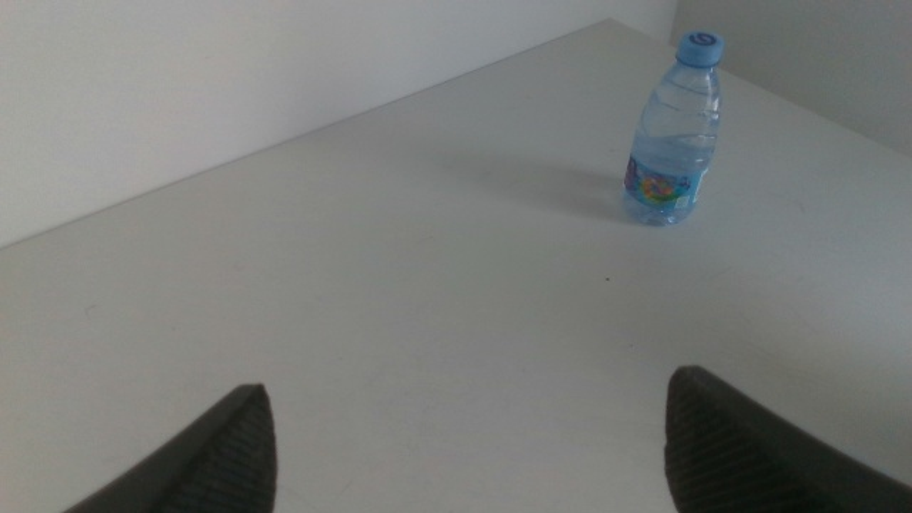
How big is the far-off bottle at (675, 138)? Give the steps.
Physical span ≈ 16.5 cm
Endpoints: (651, 224), (705, 32)
Apparent span = sqrt((705 - 651)^2 + (224 - 32)^2) = 199 px
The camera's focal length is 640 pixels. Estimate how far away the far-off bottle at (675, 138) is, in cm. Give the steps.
Distance from the camera = focal length * physical span / apparent span = 640 * 16.5 / 199 = 53.1 cm
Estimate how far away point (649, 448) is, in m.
0.421
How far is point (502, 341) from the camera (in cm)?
48.6
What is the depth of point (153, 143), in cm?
59.1
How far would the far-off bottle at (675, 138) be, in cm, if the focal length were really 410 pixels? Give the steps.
Distance from the camera = focal length * physical span / apparent span = 410 * 16.5 / 199 = 34.0 cm
